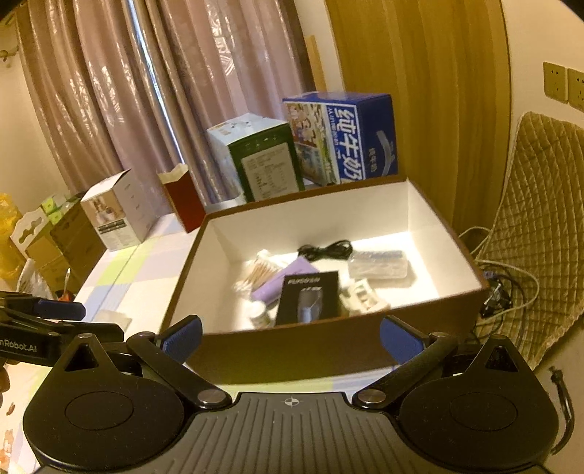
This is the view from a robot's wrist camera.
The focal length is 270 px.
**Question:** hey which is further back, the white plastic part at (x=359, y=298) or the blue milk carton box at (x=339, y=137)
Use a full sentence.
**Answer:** Of the white plastic part at (x=359, y=298) and the blue milk carton box at (x=339, y=137), the one with the larger depth is the blue milk carton box.

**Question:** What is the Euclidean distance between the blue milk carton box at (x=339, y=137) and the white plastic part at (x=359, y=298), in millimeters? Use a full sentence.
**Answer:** Measured point to point, the blue milk carton box at (x=339, y=137) and the white plastic part at (x=359, y=298) are 323 millimetres apart.

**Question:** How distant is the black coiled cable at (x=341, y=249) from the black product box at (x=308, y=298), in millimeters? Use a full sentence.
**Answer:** The vector from the black product box at (x=308, y=298) to the black coiled cable at (x=341, y=249) has a length of 129 millimetres.

